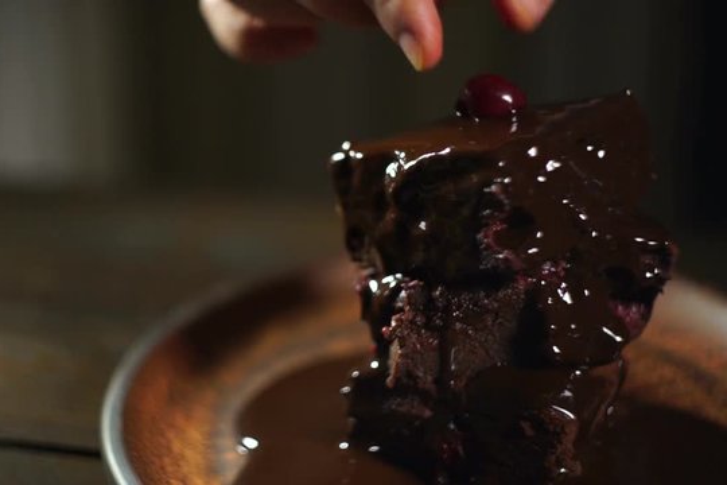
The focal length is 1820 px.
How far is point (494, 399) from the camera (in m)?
0.396
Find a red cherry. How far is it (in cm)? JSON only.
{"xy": [490, 97], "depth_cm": 40.5}
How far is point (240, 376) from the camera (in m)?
0.472
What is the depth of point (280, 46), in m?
0.478
